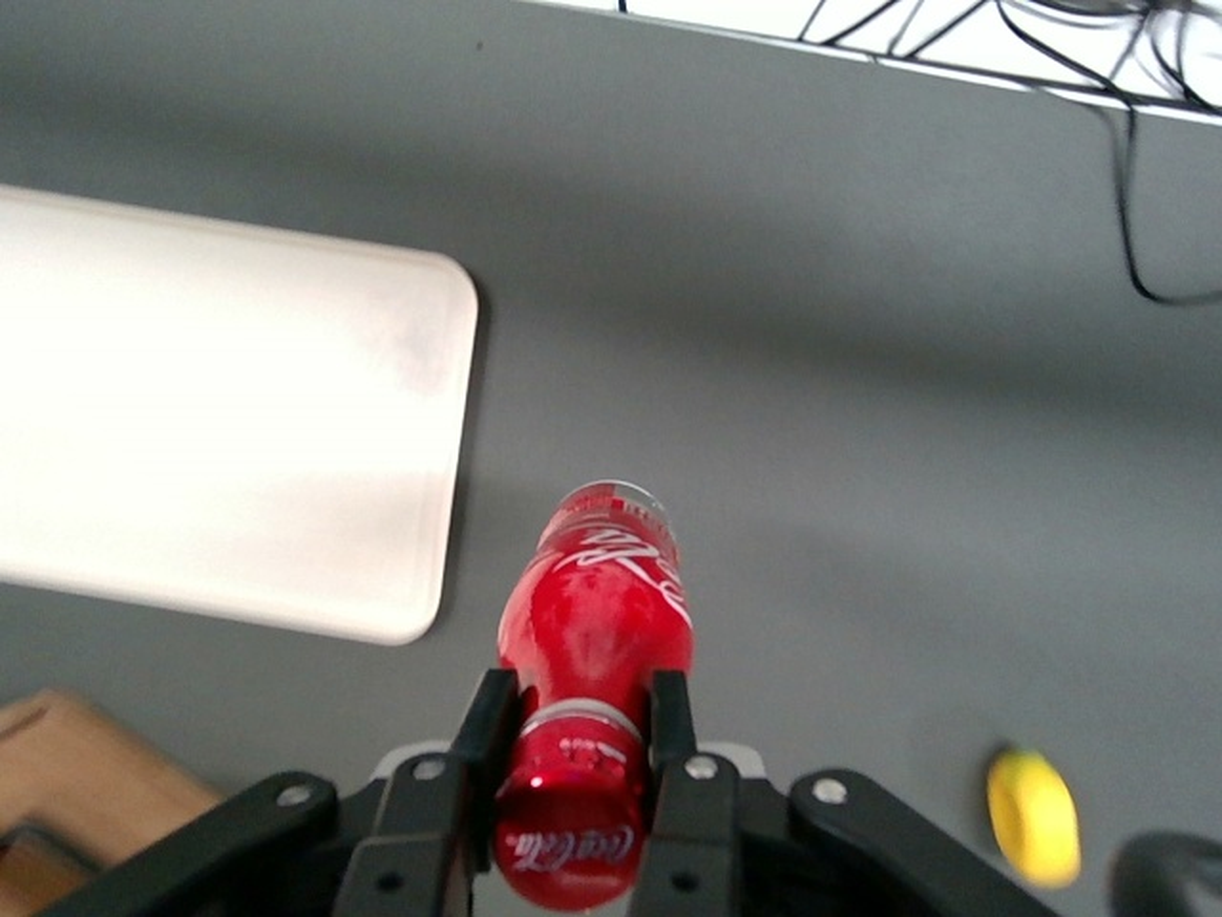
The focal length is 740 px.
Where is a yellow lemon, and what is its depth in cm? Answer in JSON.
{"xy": [1033, 818], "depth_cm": 48.3}
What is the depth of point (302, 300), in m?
0.501
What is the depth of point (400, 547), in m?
0.518
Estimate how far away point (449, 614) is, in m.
0.524
